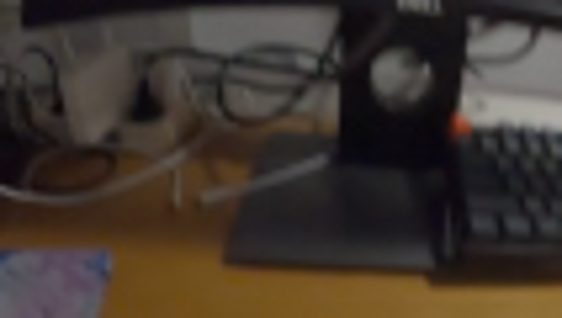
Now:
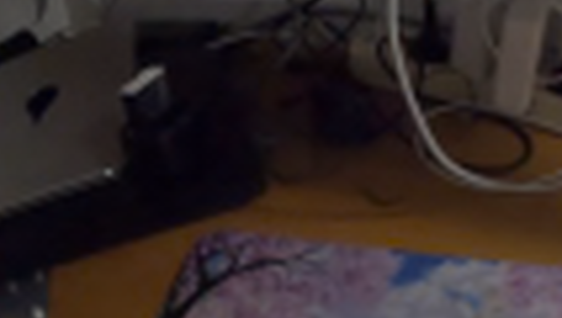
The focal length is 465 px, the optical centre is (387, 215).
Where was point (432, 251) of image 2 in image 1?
[11, 249]
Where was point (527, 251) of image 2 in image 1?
[64, 242]
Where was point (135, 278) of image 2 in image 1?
out of view
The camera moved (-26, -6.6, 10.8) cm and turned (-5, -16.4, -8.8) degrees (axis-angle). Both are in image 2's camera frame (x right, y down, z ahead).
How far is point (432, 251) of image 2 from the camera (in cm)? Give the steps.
Match in image 1: (11, 249)
Lens distortion: too large to triangulate
Estimated depth ≈ 28.1 cm
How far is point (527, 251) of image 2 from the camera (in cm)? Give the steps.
Match in image 1: (64, 242)
Lens distortion: too large to triangulate
Estimated depth ≈ 28.4 cm
